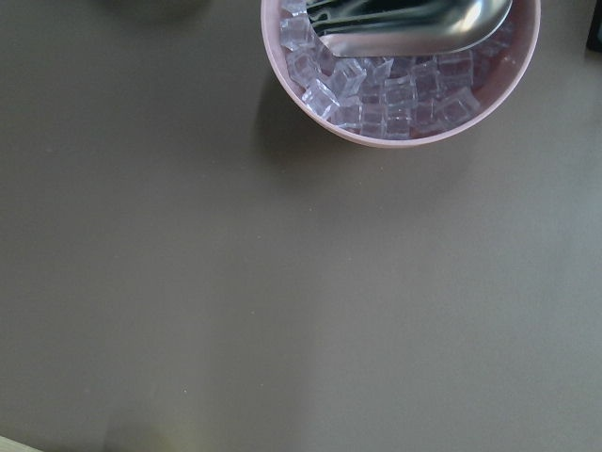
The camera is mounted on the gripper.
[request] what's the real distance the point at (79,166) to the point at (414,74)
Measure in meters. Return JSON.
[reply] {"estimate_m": 0.326}
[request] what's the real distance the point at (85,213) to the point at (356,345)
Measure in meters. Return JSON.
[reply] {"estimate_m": 0.289}
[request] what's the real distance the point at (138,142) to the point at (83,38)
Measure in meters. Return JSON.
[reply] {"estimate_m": 0.125}
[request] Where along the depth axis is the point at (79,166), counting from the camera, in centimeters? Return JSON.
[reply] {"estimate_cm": 42.8}
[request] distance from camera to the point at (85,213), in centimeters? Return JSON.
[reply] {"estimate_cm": 42.4}
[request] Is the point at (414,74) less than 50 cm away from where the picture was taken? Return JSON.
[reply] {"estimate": true}
